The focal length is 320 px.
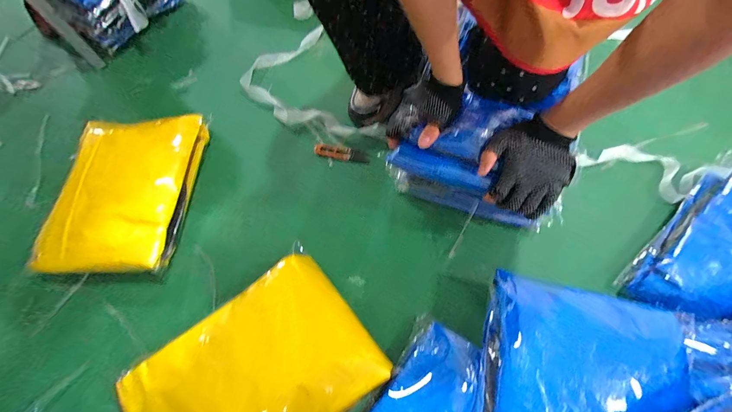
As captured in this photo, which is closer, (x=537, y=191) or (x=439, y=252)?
(x=537, y=191)

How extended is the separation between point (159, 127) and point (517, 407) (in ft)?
2.590

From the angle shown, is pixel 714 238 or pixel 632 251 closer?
pixel 714 238

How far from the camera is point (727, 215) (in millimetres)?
519

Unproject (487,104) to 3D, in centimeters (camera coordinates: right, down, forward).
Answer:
(18.0, -14.9, 47.3)

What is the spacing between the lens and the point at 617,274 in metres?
0.560

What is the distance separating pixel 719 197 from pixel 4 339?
1251 millimetres

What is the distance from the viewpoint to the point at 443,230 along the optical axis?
59.8cm

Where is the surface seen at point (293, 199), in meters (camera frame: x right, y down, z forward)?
(-0.152, -0.014, 0.678)

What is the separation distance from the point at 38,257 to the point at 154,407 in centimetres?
35.9

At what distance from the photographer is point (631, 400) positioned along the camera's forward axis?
0.385m

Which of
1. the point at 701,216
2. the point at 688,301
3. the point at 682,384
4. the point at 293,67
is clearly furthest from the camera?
the point at 293,67

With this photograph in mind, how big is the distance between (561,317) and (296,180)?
1.755ft

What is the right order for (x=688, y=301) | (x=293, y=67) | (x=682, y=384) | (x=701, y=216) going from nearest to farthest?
(x=682, y=384) → (x=688, y=301) → (x=701, y=216) → (x=293, y=67)

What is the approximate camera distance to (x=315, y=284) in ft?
1.715

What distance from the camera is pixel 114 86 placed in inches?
32.08

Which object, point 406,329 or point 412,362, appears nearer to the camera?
point 412,362

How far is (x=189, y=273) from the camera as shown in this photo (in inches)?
23.58

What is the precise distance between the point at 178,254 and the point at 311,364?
0.333 m

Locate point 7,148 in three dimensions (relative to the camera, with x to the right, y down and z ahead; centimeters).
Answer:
(-90.6, -14.6, 81.0)

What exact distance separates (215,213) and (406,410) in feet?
1.619

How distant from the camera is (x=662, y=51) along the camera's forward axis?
0.931 feet

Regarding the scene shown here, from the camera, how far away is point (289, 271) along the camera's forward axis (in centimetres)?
51.8
